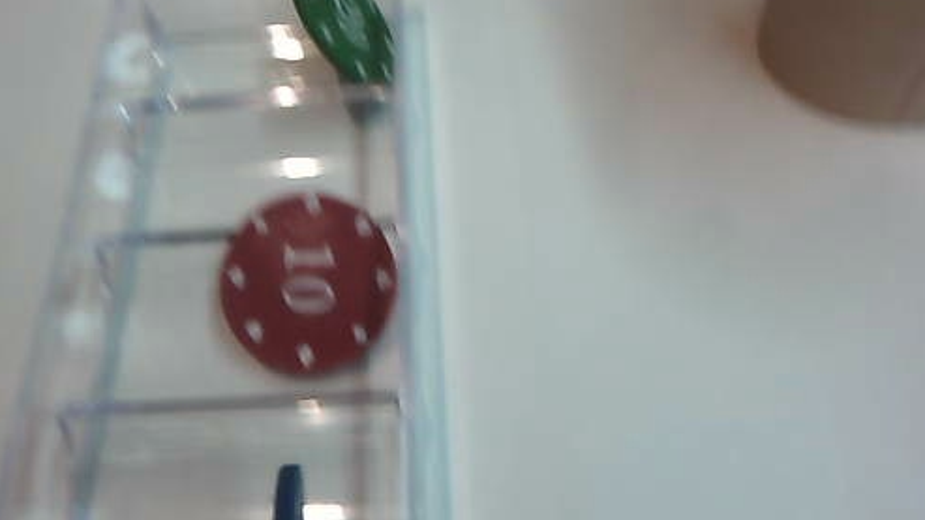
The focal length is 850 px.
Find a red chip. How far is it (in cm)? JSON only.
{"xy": [310, 265], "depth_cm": 19.3}
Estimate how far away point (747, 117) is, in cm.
21.4
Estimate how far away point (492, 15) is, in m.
0.24
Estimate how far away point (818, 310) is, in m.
0.18
